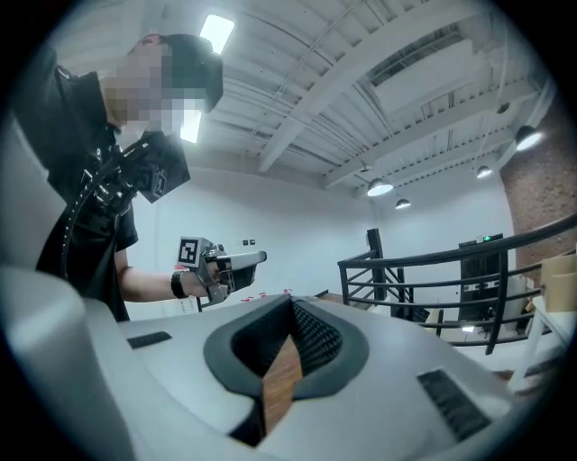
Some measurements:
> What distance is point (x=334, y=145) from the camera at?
around 2331mm
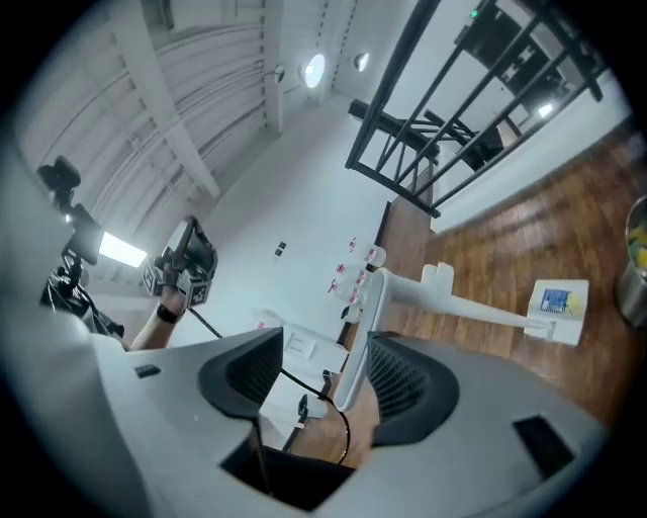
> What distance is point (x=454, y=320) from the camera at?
around 671mm
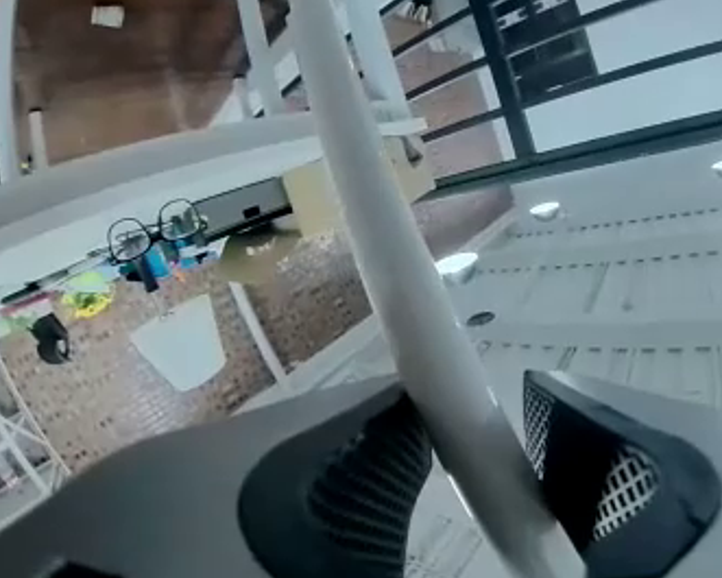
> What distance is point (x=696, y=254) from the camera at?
around 2727mm
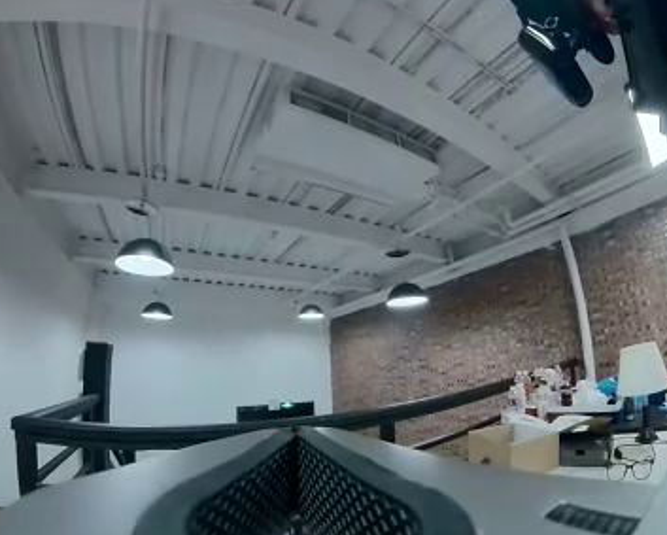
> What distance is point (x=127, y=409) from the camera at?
around 4018mm
